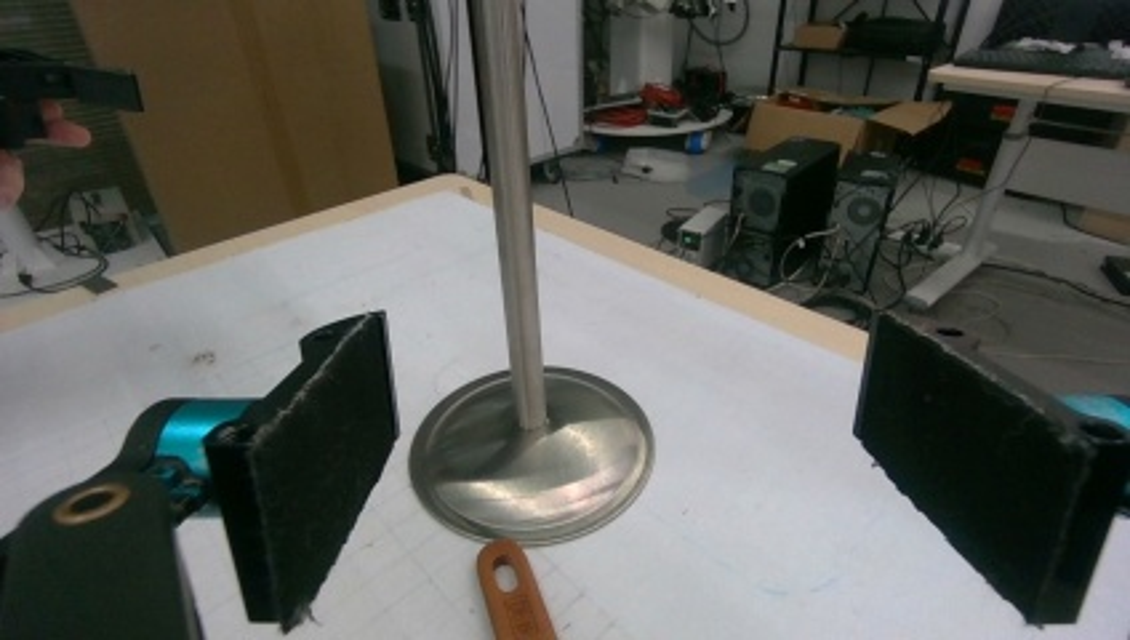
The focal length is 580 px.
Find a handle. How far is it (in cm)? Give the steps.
Location: (515, 606)
Edge pixels: (487, 602), (535, 586)
Apparent span = sqrt((535 - 487)**2 + (602 - 586)**2) = 51 px
Real span ~ 2.2 cm
Distance from the camera = focal length * real span / apparent span = 580 * 2.2 / 51 = 25.0 cm
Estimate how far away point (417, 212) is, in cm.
68.7
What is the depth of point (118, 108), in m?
0.361
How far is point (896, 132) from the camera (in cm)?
219.4
